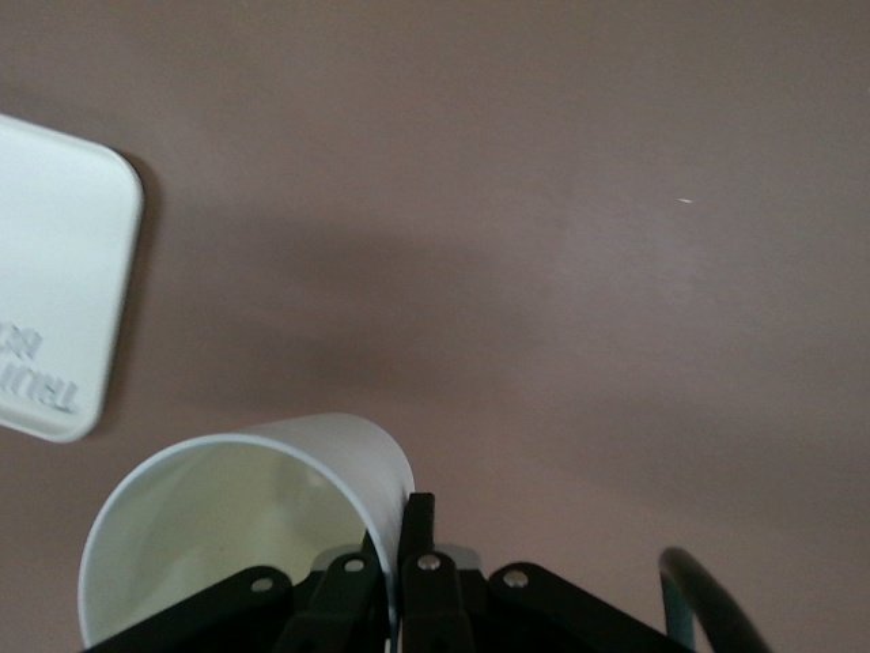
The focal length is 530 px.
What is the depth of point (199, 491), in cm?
15.8
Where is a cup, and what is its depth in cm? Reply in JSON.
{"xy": [279, 493], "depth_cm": 19.4}
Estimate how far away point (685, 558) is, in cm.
34.8
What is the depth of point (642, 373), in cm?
35.8
